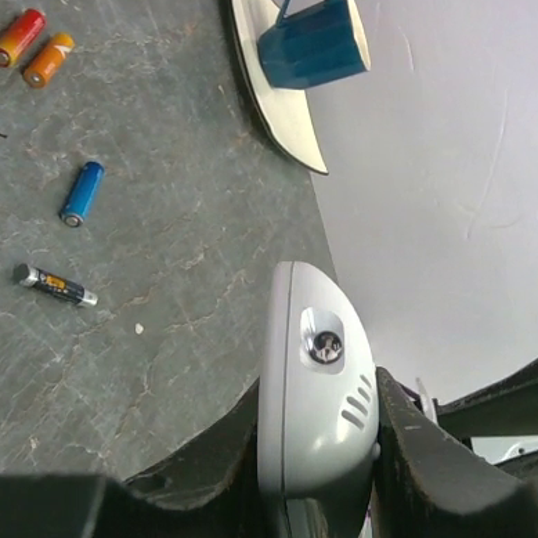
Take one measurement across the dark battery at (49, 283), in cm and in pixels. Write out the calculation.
Real size ≈ 4.3 cm
Edge pixels: (14, 271), (97, 301)
Size in the image = sqrt((97 - 14)^2 + (301 - 271)^2) = 88 px
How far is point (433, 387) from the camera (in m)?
0.82
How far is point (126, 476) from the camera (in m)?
0.28
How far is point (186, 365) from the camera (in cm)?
35.5
